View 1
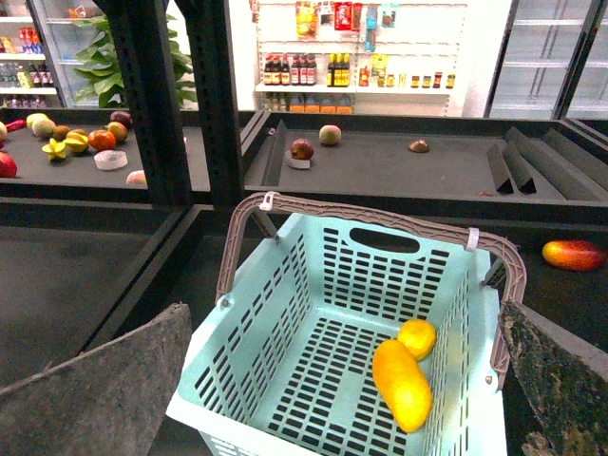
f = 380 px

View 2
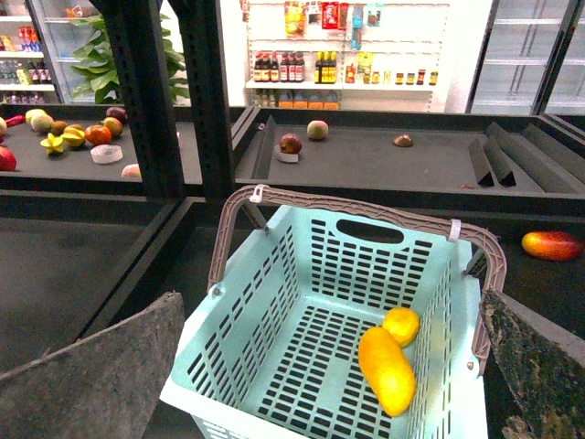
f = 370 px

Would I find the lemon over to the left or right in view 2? right
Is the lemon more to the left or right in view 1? right
